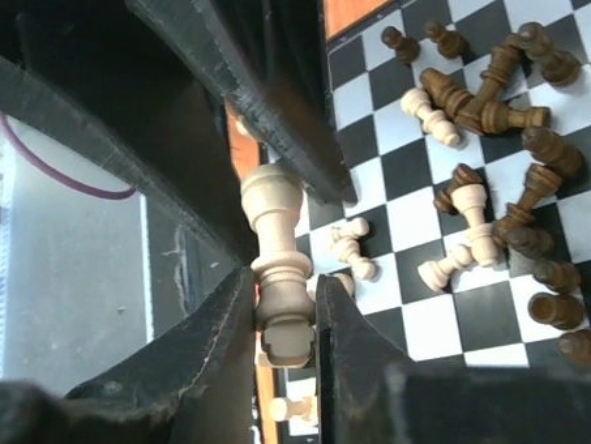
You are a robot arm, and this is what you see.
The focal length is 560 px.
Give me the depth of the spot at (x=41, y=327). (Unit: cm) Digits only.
67.6
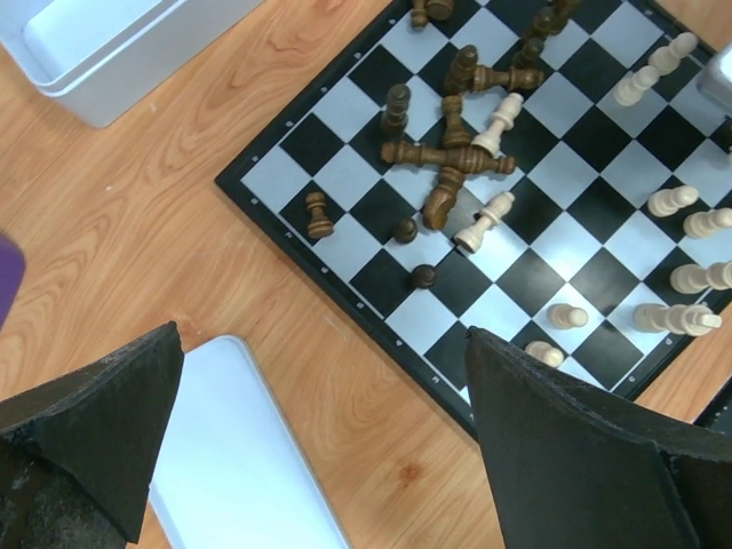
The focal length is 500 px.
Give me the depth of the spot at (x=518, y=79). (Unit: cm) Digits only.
30.9
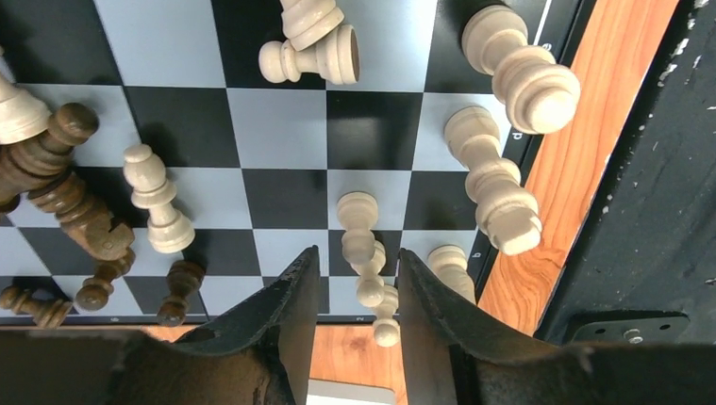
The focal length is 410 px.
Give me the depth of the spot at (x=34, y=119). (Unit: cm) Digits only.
12.2
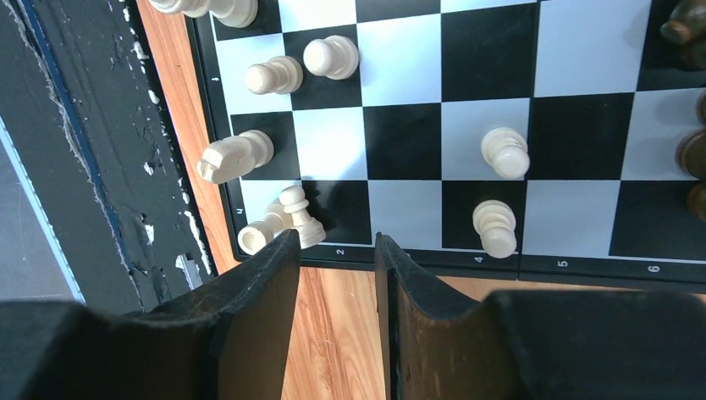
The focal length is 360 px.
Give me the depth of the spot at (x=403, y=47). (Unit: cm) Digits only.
13.8
